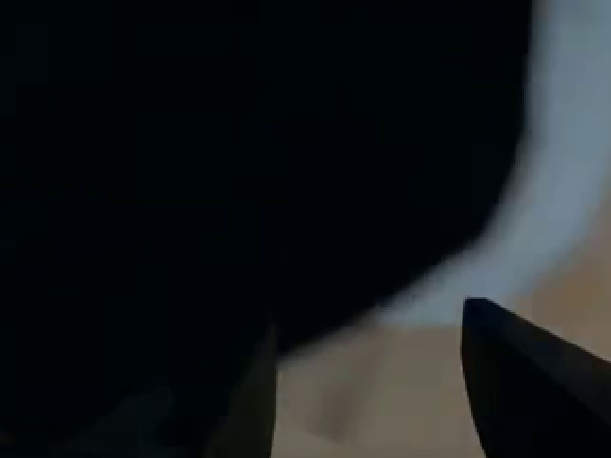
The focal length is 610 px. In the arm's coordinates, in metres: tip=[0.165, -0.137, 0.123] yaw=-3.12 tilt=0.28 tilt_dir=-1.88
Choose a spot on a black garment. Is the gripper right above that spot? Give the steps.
Black garment: pixel (169, 307)
Spot straight below the gripper: (321, 241)
Error right in the picture ~ -0.058 m
Error up in the picture ~ -0.024 m
Picture right, in the arm's axes = (cos(yaw), sin(yaw)) = (cos(-3.12), sin(-3.12)) = (-1.000, -0.022)
Picture up, in the arm's axes = (-sin(yaw), cos(yaw)) = (0.022, -1.000)
Move = error right * picture right + error up * picture up = -0.058 * (-1.000, -0.022) + (-0.024) * (0.022, -1.000) = (0.057, 0.025) m
New position = tip + move = (0.165, -0.137) + (0.057, 0.025) = (0.222, -0.112) m
Distance to move = sqrt(0.057**2 + 0.025**2) = 0.062 m
Lined up (within 0.02 m)? 0.062 >= 0.02, so no
